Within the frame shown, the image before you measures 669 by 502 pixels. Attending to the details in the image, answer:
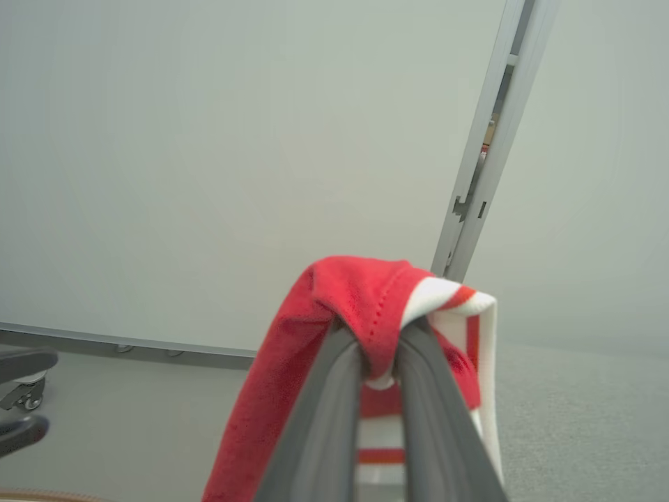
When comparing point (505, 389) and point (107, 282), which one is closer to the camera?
point (505, 389)

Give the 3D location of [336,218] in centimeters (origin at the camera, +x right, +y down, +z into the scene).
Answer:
(0.6, -6.2, 66.2)

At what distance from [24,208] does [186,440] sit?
52.0 centimetres

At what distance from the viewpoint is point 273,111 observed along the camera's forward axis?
58.6cm

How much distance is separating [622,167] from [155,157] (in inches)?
34.02

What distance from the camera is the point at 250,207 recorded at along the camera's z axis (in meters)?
0.655

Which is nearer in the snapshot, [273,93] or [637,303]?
[273,93]

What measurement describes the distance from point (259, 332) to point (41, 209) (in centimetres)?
46.3

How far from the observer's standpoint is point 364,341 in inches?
3.26

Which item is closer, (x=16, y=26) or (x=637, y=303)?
(x=16, y=26)

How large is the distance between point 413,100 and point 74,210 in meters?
0.644

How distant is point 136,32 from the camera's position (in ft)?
1.766

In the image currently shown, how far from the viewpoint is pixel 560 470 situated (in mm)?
281

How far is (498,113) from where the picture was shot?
58.9 cm

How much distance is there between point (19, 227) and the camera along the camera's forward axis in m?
0.673

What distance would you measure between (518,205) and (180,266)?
26.72 inches

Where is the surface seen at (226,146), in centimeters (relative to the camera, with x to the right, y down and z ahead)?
(-18.5, -18.0, 61.1)

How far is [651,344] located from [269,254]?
36.73 inches

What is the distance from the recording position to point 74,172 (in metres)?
0.631

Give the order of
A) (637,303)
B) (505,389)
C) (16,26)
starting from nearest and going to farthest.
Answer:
(505,389), (16,26), (637,303)

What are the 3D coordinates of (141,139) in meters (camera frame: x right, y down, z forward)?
(-0.327, -0.190, 0.607)

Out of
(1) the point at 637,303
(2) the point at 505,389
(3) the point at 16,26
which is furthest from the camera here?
(1) the point at 637,303

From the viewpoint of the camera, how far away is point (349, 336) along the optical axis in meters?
0.084
